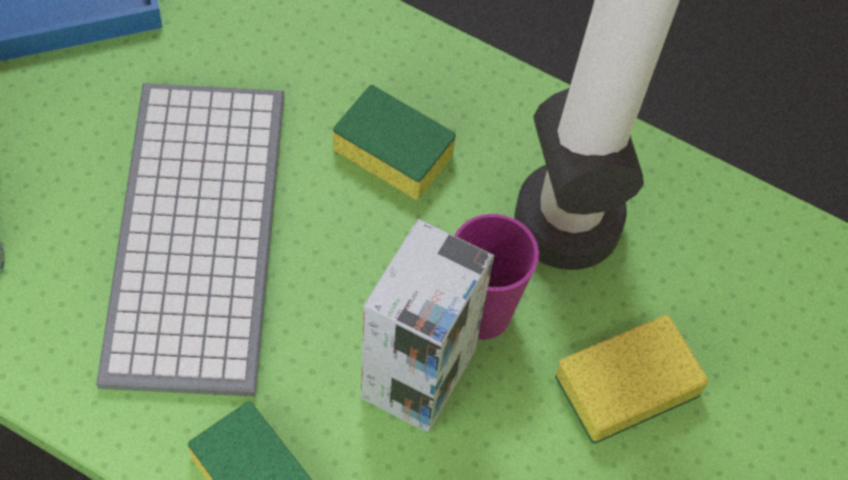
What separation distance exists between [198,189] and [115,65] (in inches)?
6.62

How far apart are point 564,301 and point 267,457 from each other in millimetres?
296

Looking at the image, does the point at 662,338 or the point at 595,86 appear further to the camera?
the point at 662,338

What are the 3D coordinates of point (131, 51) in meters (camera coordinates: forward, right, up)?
(1.361, -0.275, 0.177)

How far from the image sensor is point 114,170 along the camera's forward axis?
129.6 cm

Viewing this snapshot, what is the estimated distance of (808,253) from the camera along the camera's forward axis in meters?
1.291

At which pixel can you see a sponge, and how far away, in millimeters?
(393, 141), 1284 millimeters

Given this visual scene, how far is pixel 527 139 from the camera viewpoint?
52.57 inches

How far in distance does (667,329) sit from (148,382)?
0.432m

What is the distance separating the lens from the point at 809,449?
1.199 metres

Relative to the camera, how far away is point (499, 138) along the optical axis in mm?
1334

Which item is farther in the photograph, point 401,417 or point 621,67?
point 401,417

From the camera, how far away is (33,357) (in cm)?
120.4

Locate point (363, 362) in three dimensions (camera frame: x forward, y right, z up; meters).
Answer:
(1.137, -0.048, -0.096)

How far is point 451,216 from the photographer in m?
1.291

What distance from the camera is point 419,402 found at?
1.145m

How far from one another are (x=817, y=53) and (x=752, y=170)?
0.257 metres

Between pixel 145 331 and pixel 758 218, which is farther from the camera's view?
pixel 758 218
